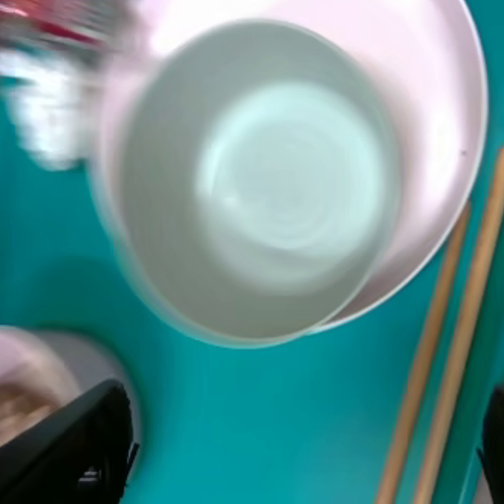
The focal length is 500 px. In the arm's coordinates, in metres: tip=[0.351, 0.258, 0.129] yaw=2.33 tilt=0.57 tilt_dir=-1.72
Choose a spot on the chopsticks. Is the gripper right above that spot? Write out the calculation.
Chopsticks: at (458, 353)
Going straight down, the gripper lands at: (415, 312)
Offset right in the image ≈ 0.019 m
Offset up in the image ≈ -0.015 m
Image right, in the arm's axes = (cos(yaw), sin(yaw)) = (cos(2.33), sin(2.33)) = (-0.688, 0.725)
Image up, in the arm's axes = (-sin(yaw), cos(yaw)) = (-0.725, -0.688)
Move = offset right * image right + offset up * image up = 0.019 * (-0.688, 0.725) + (-0.015) * (-0.725, -0.688) = (-0.002, 0.024) m
Goal = tip + move = (0.351, 0.258) + (-0.002, 0.024) = (0.349, 0.282) m
Length of the move = sqrt((-0.002)^2 + 0.024^2) = 0.024 m
Lined up (within 0.02 m)? 0.024 >= 0.02, so no
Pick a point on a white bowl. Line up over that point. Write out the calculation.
White bowl: at (265, 169)
Going straight down, the gripper lands at: (415, 312)
Offset right in the image ≈ -0.069 m
Offset up in the image ≈ 0.064 m
Image right, in the arm's axes = (cos(yaw), sin(yaw)) = (cos(2.33), sin(2.33)) = (-0.688, 0.725)
Image up, in the arm's axes = (-sin(yaw), cos(yaw)) = (-0.725, -0.688)
Move = offset right * image right + offset up * image up = -0.069 * (-0.688, 0.725) + 0.064 * (-0.725, -0.688) = (0.001, -0.094) m
Goal = tip + move = (0.351, 0.258) + (0.001, -0.094) = (0.352, 0.164) m
Length of the move = sqrt(0.001^2 + (-0.094)^2) = 0.094 m
Lined up already (within 0.02 m)? 0.094 >= 0.02, so no
